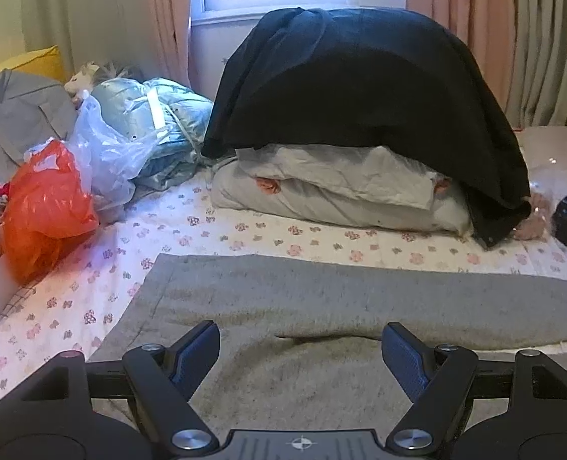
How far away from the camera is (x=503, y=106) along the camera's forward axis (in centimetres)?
121.5

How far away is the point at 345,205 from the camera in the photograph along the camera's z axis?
0.73 m

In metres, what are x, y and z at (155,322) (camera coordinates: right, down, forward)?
(-0.194, 0.137, 0.527)

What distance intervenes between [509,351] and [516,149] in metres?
0.47

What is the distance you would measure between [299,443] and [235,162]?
2.647ft

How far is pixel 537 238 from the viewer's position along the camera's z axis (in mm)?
670

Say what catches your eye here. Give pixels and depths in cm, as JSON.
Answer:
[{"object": "floral bed sheet", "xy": [255, 234], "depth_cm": 75.2}]

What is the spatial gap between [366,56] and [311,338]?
54.0cm

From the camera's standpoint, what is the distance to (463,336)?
0.48 m

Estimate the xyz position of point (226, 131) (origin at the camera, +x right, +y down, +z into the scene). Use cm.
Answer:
(-12.3, -21.1, 77.3)

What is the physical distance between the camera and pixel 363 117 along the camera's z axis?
25.73 inches

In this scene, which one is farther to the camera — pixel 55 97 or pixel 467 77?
pixel 55 97

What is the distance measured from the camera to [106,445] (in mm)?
54

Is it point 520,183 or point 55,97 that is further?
point 55,97

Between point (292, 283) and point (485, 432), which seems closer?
point (485, 432)

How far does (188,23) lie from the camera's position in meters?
1.20

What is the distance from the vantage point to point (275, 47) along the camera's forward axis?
79.3cm

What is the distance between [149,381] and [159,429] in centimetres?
1.9
